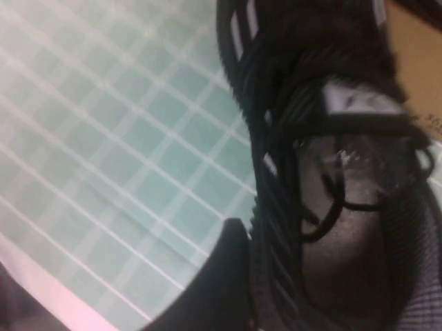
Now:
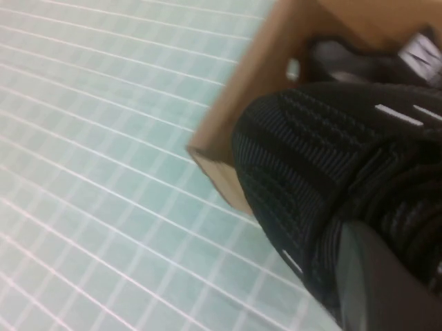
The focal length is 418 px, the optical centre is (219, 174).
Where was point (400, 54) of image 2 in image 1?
out of view
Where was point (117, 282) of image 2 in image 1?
[78, 52]
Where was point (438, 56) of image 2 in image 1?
out of view
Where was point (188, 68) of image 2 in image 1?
out of view
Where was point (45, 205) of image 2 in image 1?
out of view
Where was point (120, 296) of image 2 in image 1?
[82, 65]
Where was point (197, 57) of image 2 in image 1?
out of view
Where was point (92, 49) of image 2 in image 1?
out of view
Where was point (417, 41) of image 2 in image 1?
out of view
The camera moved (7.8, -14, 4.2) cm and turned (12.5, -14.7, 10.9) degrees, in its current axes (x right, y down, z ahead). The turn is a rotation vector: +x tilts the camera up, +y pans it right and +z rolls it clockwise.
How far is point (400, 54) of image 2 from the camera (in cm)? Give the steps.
Match in image 1: out of view, so can't triangulate
Depth ~ 37.6 cm
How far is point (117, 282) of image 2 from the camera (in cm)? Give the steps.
Match in image 1: (78, 52)
Lens distortion: small
Corrected for the turn = (78, 52) rotated by (-12.5, 14.7, -10.9) degrees = (182, 167)
Parallax in y = 167 - 282 = -115 px
Pixels from centre = 167 - 174 = -7 px
Depth = (focal length * move down - pixels from centre * move ahead) / parallax = (418 * (-14) - (-7) * 4.2) / (-115) = (-5852 - (-29.4)) / (-115) = -5822.6 / (-115) = 50.6 cm
